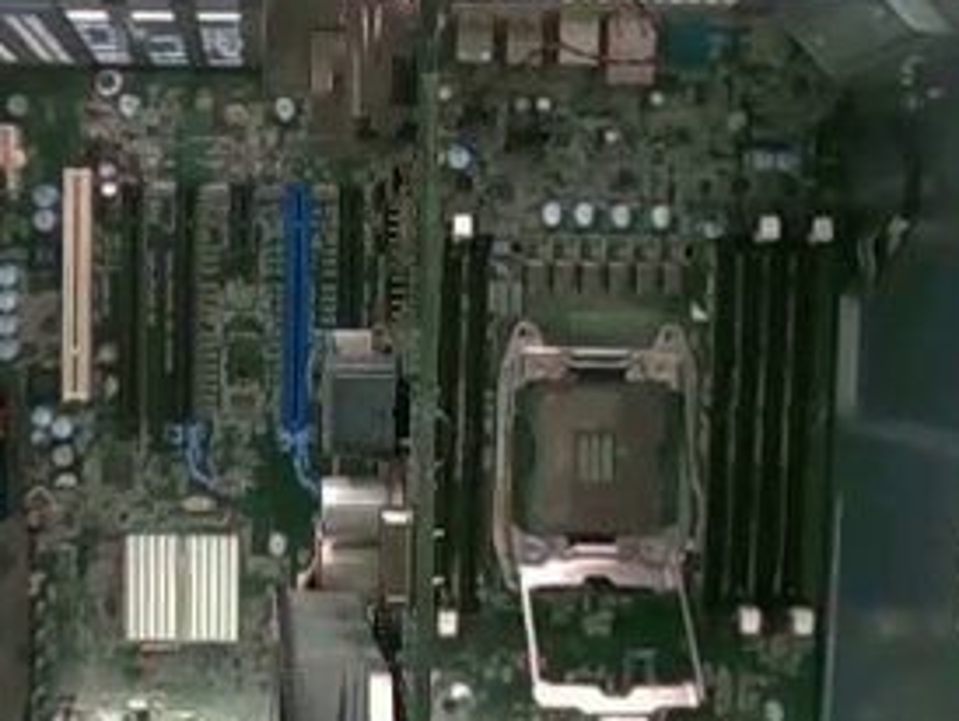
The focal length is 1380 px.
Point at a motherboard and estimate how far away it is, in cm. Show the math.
Position in the image: (204, 299)
Opposite edges: (15, 414), (827, 414)
Size in the image = 827 - 15 = 812 px
Actual size ≈ 30.9 cm
Distance = focal length * actual size / size in the image = 1380 * 30.9 / 812 = 52.5 cm
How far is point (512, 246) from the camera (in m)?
0.520
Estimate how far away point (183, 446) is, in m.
0.525
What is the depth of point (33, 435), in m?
0.520
